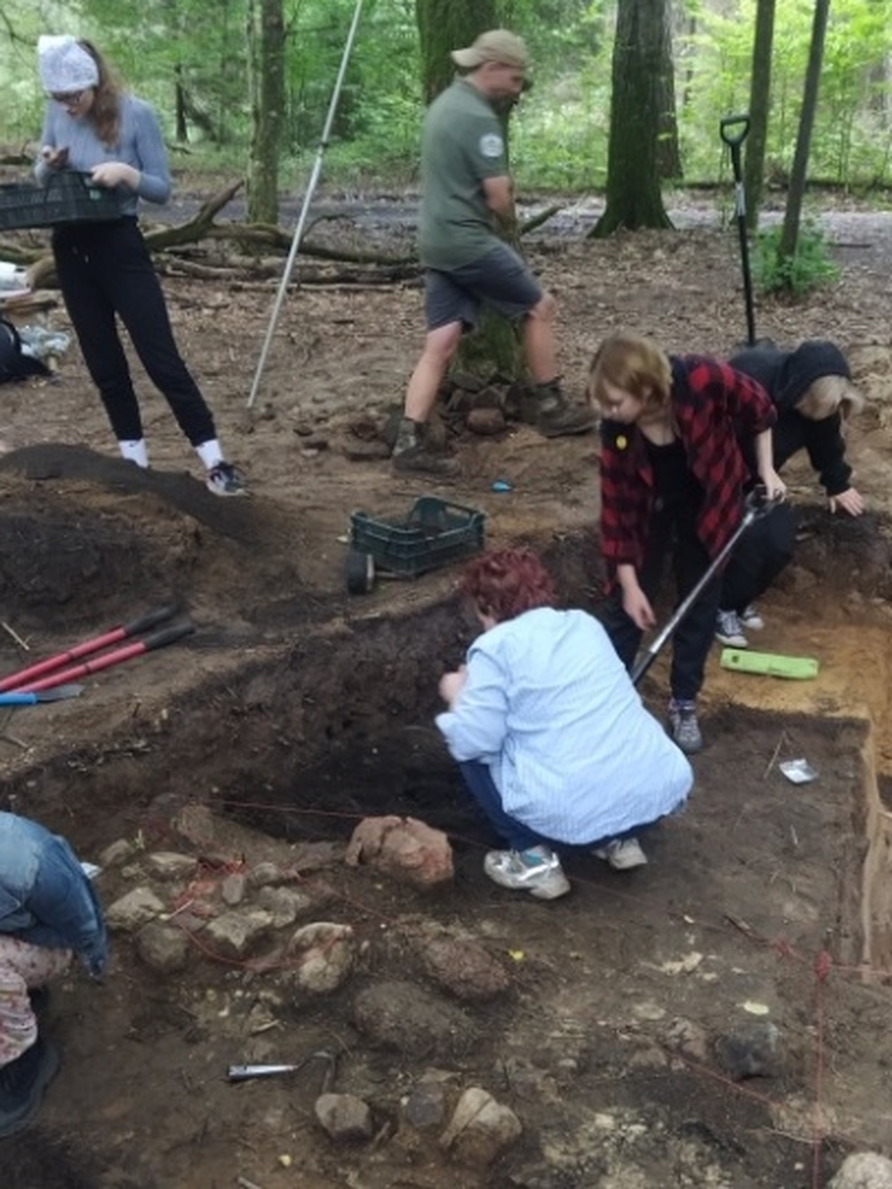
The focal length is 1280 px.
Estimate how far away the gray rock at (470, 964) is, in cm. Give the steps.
Opposite edges: (429, 938), (498, 998)
Real size ≈ 25.2 cm
Apparent size = sqrt((498 - 429)^2 + (998 - 938)^2) = 91 px
Depth = focal length * real size / apparent size = 1280 * 25.2 / 91 = 354.5 cm
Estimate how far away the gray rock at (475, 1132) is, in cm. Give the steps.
Opposite edges: (497, 1099), (453, 1160)
Real size ≈ 17.4 cm
Apparent size = sqrt((497 - 453)^2 + (1160 - 1099)^2) = 75 px
Depth = focal length * real size / apparent size = 1280 * 17.4 / 75 = 297.0 cm
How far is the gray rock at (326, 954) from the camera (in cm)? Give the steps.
Opposite edges: (322, 921), (322, 996)
Real size ≈ 20.5 cm
Apparent size = 996 - 921 = 75 px
Depth = focal length * real size / apparent size = 1280 * 20.5 / 75 = 349.9 cm
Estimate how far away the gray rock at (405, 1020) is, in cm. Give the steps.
Opposite edges: (352, 998), (475, 1039)
Real size ≈ 33.7 cm
Apparent size = sqrt((475 - 352)^2 + (1039 - 998)^2) = 130 px
Depth = focal length * real size / apparent size = 1280 * 33.7 / 130 = 331.8 cm
